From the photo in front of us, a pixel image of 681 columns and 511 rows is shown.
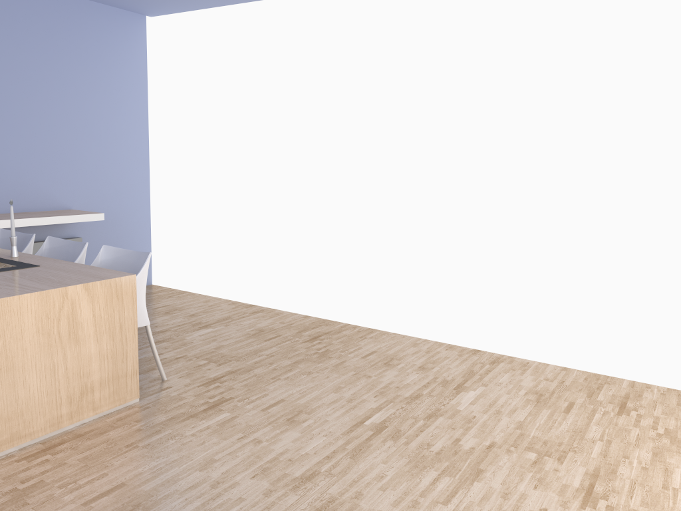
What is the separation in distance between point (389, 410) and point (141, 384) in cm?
148

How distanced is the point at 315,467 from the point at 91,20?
15.1 ft

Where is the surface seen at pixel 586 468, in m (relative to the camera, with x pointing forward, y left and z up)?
(2.69, -1.12, -0.97)

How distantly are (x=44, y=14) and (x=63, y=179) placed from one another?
1.38m

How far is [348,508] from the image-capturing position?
2.33 m

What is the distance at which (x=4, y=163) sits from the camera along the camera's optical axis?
480 cm

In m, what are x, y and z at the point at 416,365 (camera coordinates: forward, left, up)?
(3.98, -0.51, -0.74)

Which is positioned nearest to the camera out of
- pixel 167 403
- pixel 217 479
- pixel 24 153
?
pixel 217 479

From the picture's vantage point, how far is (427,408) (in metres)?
3.29

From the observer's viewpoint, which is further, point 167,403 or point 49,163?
point 49,163

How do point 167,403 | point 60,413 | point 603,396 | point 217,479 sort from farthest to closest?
point 603,396
point 167,403
point 60,413
point 217,479

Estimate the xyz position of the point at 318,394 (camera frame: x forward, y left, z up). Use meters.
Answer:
(3.45, 0.13, -0.81)

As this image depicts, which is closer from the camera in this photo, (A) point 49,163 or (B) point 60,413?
(B) point 60,413

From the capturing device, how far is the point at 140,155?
592cm

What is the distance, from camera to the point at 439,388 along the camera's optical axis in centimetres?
358

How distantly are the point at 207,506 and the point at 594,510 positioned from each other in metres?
1.54

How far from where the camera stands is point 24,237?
422 cm

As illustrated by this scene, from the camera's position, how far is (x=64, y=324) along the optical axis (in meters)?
2.83

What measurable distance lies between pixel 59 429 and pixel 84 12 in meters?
3.93

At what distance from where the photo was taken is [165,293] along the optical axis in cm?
583

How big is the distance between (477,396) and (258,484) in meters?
1.54

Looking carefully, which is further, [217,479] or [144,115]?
[144,115]

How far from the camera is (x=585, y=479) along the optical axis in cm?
259
